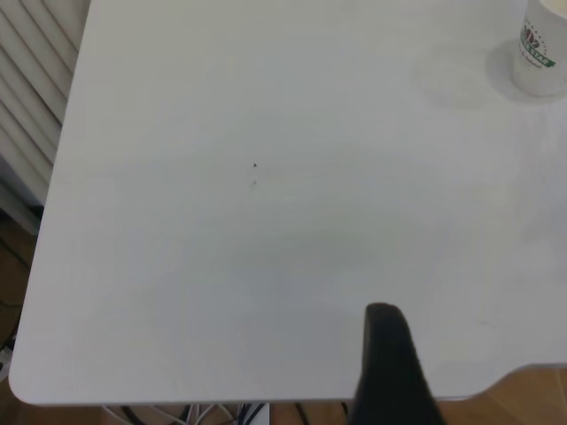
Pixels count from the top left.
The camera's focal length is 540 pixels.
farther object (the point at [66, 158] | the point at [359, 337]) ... The point at [66, 158].
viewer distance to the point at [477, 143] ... 55 cm.
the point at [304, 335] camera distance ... 47 cm.
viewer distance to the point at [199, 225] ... 52 cm.
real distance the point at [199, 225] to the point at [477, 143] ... 29 cm.
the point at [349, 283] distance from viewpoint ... 49 cm.
